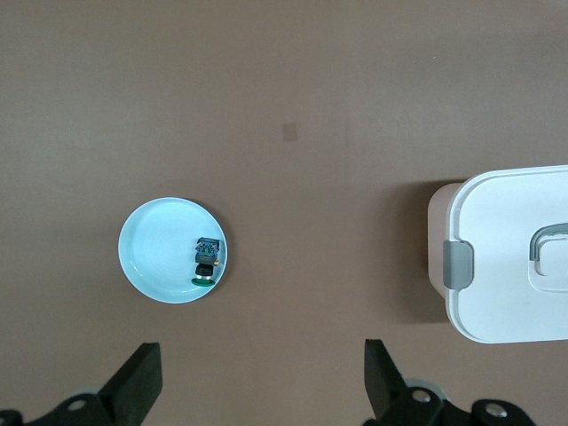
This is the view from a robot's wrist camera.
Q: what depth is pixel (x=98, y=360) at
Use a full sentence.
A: The z-distance from the camera to pixel (x=98, y=360) is 63.0 cm.
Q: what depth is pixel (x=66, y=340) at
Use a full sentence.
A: The z-distance from the camera to pixel (x=66, y=340) is 62.4 cm.
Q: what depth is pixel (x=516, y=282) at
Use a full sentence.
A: The z-distance from the camera to pixel (x=516, y=282) is 44.8 cm.
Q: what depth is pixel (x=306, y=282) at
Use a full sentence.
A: The z-distance from the camera to pixel (x=306, y=282) is 61.1 cm.
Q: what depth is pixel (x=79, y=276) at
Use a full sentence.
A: The z-distance from the camera to pixel (x=79, y=276) is 60.8 cm.
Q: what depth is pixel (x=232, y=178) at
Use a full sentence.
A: The z-distance from the camera to pixel (x=232, y=178) is 58.5 cm.
